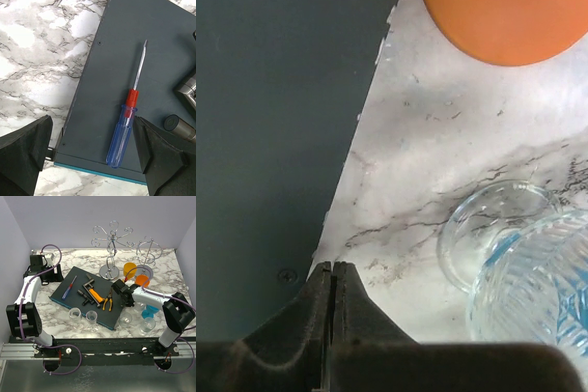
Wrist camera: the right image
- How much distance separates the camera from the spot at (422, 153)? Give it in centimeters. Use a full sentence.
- Relative to the camera, the spot at (422, 153) sits at a depth of 16.0 centimeters.
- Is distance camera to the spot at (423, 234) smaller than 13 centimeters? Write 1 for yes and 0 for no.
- 0
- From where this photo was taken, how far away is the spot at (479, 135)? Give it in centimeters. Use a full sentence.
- The spot at (479, 135) has a depth from the camera of 16.3 centimeters.
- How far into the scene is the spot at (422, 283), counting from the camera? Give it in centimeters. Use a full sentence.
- The estimated depth of the spot at (422, 283) from the camera is 18.2 centimeters.
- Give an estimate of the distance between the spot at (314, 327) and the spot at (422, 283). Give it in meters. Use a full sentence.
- The estimated distance from the spot at (422, 283) to the spot at (314, 327) is 0.102 meters.
